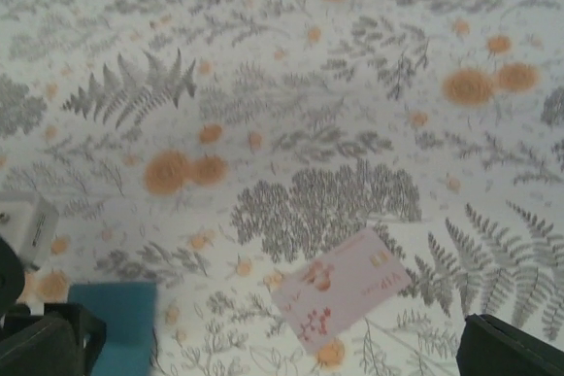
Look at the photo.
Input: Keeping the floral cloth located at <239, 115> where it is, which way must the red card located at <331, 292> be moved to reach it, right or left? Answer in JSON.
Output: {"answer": "left"}
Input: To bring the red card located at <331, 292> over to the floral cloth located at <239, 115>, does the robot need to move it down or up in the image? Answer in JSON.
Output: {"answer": "up"}
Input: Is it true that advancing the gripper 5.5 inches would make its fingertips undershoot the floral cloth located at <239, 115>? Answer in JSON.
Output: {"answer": true}
